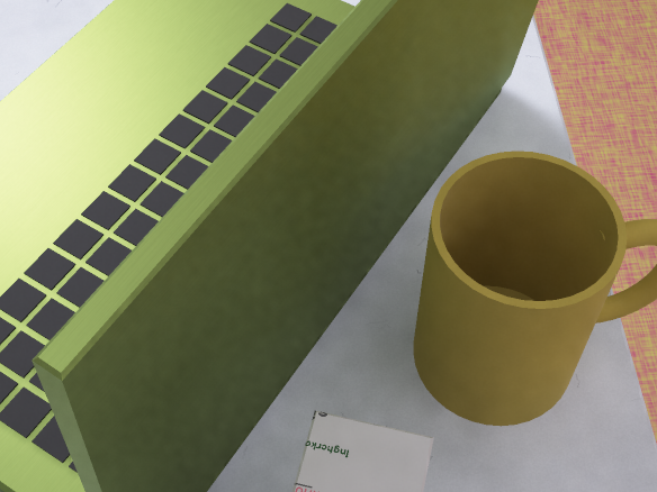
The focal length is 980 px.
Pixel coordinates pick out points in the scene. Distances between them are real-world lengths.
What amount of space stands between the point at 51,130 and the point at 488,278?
0.730 feet

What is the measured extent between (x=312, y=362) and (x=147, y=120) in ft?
0.497

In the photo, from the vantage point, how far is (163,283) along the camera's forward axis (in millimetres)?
221

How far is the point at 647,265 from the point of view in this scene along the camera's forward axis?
1334 millimetres

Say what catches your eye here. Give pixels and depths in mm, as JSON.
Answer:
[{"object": "mug", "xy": [531, 255], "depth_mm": 409}, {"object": "laptop", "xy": [221, 249], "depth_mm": 244}]

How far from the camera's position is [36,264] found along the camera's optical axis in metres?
0.432

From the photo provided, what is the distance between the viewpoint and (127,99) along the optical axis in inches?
19.27

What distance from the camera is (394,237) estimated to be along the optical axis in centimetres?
45.6

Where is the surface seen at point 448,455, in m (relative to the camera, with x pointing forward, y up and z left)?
(0.395, -0.084, -0.048)

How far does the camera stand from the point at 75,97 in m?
0.490

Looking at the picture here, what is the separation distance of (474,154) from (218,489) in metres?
0.206

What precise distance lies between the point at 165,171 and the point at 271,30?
10.5cm

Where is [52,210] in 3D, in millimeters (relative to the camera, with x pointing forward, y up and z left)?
(450, 16, 127)

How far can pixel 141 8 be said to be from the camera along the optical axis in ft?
1.729

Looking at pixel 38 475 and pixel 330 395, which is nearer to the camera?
pixel 38 475

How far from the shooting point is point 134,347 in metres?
0.226
